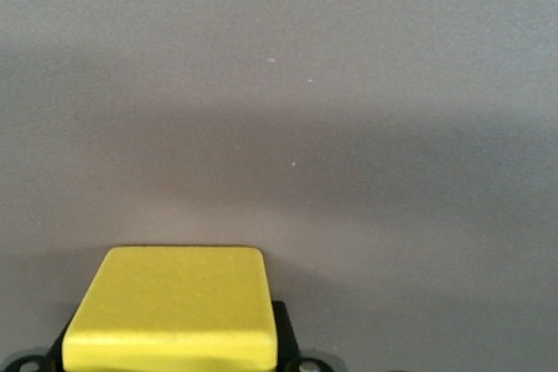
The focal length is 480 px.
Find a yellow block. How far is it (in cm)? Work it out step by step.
Position in the image: (171, 342)
Opposite edges: (63, 347), (275, 347)
Apparent span = 275 - 63 = 212 px
Physical span ≈ 4.9 cm
Depth = focal length * physical span / apparent span = 480 * 4.9 / 212 = 11.1 cm
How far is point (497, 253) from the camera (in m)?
0.155
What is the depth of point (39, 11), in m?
0.140
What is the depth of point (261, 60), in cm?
14.2
